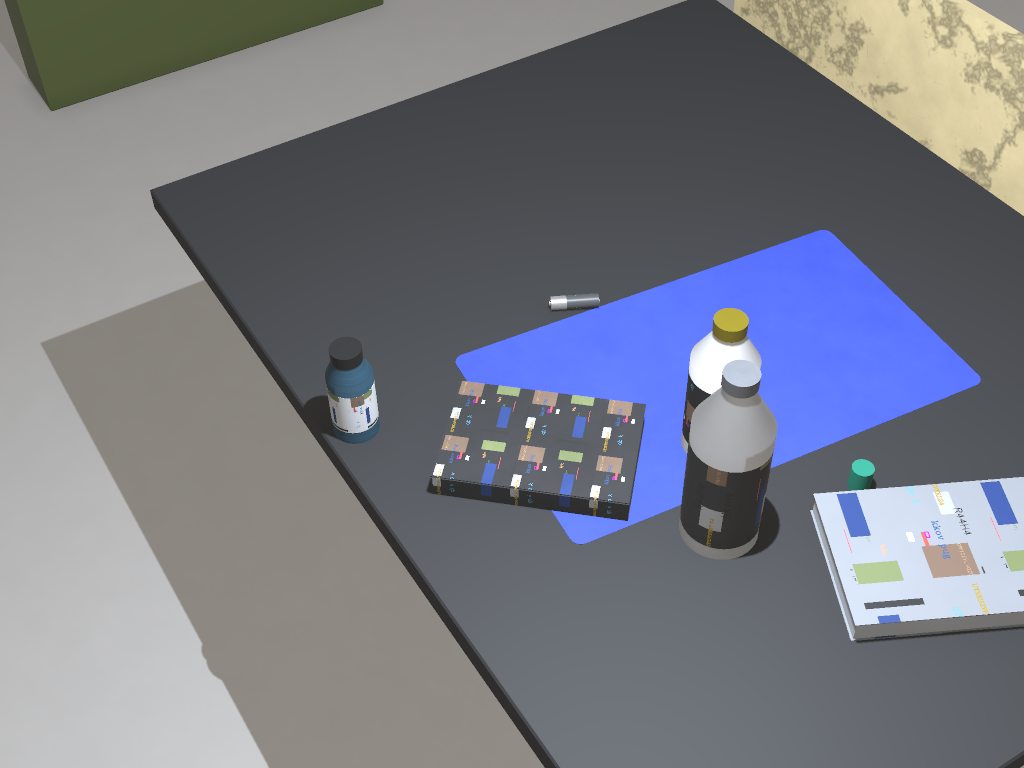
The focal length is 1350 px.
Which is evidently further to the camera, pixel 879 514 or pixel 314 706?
pixel 314 706

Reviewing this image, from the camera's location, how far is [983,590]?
1.114 meters

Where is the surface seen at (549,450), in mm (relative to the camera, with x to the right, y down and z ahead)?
(34, 61, 1227)

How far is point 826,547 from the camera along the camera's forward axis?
116.7cm

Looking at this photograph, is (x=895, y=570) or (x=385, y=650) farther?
(x=385, y=650)

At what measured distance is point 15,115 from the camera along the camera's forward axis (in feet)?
9.088

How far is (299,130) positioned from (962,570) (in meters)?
1.903

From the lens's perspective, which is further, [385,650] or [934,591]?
[385,650]

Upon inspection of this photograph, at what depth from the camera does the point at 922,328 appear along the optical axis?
1365 mm

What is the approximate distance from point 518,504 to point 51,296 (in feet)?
4.756

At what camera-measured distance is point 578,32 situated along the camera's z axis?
295.8cm

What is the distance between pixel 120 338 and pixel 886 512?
151.6 centimetres

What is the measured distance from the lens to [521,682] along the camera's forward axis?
3.562 ft

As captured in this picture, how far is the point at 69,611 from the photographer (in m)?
1.910

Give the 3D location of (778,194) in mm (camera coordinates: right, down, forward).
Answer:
(301, -214, 1522)

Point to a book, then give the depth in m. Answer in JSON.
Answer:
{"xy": [540, 450], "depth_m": 1.227}

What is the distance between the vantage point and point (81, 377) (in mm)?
2236

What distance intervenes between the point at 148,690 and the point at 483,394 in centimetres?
81.9
